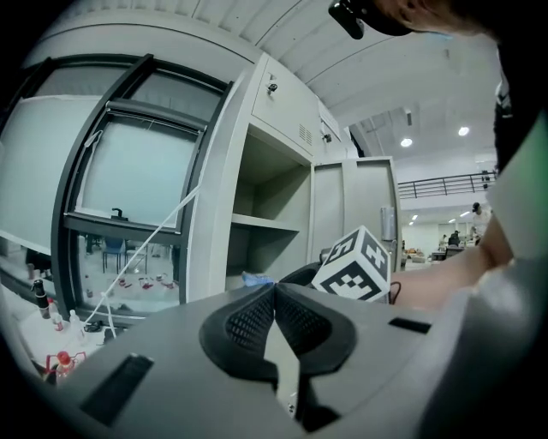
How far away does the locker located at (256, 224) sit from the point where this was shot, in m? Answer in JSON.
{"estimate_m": 0.329}
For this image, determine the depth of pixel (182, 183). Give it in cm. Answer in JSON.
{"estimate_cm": 78.4}
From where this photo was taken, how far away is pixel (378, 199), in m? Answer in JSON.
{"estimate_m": 0.307}
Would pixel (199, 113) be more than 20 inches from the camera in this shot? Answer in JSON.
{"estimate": true}
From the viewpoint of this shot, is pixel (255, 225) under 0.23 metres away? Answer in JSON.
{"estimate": false}
